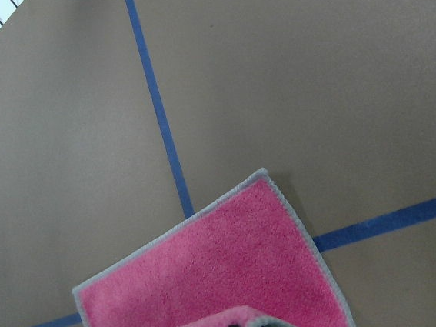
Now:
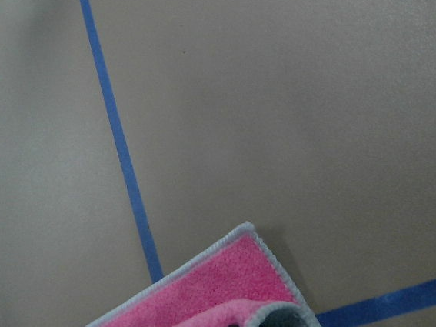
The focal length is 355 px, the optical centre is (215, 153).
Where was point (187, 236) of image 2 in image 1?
[213, 180]
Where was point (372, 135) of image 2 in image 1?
[364, 98]
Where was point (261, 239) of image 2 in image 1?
[273, 181]
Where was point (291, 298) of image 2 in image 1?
[295, 227]
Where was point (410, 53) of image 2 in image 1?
[398, 30]
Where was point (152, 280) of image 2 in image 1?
[185, 215]
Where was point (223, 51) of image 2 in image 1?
[245, 27]
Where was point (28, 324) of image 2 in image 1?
[84, 253]
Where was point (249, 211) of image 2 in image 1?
[264, 159]
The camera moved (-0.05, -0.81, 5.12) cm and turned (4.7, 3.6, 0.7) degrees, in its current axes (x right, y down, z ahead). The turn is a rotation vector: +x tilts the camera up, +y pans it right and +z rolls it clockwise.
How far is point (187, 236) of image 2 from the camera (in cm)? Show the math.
Match in image 1: (213, 180)
Lens distortion: small
Without the rotation = (213, 180) rotated by (-4.7, -3.6, -0.7) degrees = (191, 210)
Parallax in y = 210 - 236 = -26 px
Pixels from centre = 210 - 153 = 57 px
Depth = (focal length · move down - pixels from centre · move ahead) / parallax = (355 · (-0.81) - 57 · 5.12) / (-26) = (-287.55 - 291.84) / (-26) = -579.39 / (-26) = 22.3 cm
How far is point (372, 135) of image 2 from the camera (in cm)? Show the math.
Match in image 1: (364, 98)
Lens distortion: small
Without the rotation = (364, 98) rotated by (-4.7, -3.6, -0.7) degrees = (337, 127)
Parallax in x = 337 - 372 = -35 px
Pixels from centre = 337 - 215 = 122 px
Depth = (focal length · move right - pixels from centre · move ahead) / parallax = (355 · (-0.05) - 122 · 5.12) / (-35) = (-17.75 - 624.64) / (-35) = -642.39 / (-35) = 18.4 cm
